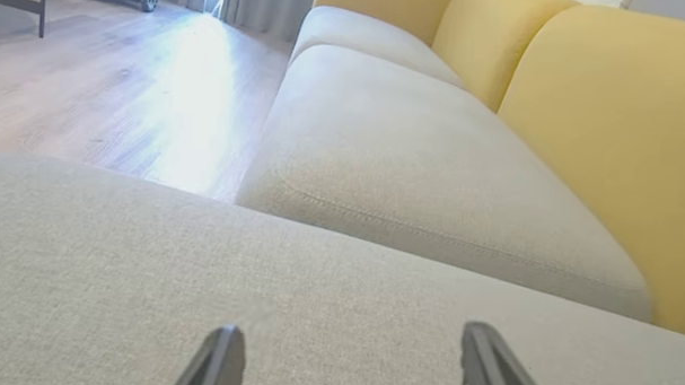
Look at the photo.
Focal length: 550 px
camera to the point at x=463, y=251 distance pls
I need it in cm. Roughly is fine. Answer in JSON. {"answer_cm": 66}
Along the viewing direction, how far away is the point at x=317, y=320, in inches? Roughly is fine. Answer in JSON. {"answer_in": 13}
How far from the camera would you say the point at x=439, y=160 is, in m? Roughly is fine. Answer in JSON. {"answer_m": 0.81}
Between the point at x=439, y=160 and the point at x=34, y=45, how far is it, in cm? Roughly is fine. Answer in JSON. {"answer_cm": 172}
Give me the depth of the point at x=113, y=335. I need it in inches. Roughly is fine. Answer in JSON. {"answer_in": 11}
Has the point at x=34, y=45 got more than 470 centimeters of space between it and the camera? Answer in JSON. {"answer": false}
